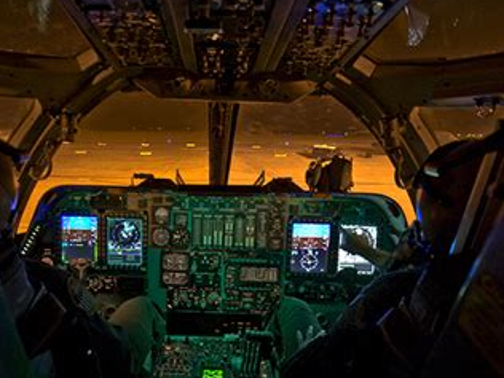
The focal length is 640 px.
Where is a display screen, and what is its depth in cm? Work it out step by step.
Location: (310, 248)
Endpoints: (307, 271), (311, 224)
Size in pixels = √((311 − 307)² + (271 − 224)²) = 47 px
True size ≈ 22.2 cm
Depth = focal length × true size / size in pixels = 640 × 22.2 / 47 = 302.3 cm
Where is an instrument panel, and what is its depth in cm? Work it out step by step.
Location: (211, 243)
Endpoints: (26, 240), (393, 246)
Size in pixels = √((393 − 26)² + (246 − 240)²) = 367 px
True size ≈ 170.3 cm
Depth = focal length × true size / size in pixels = 640 × 170.3 / 367 = 297.0 cm
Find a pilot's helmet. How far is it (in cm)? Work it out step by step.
Location: (444, 192)
Endpoints: (433, 246), (456, 141)
Size in pixels = √((456 − 433)² + (246 − 141)²) = 107 px
True size ≈ 23.8 cm
Depth = focal length × true size / size in pixels = 640 × 23.8 / 107 = 142.4 cm
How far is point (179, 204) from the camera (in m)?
2.964
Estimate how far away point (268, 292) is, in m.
3.012
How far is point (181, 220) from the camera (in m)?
2.981
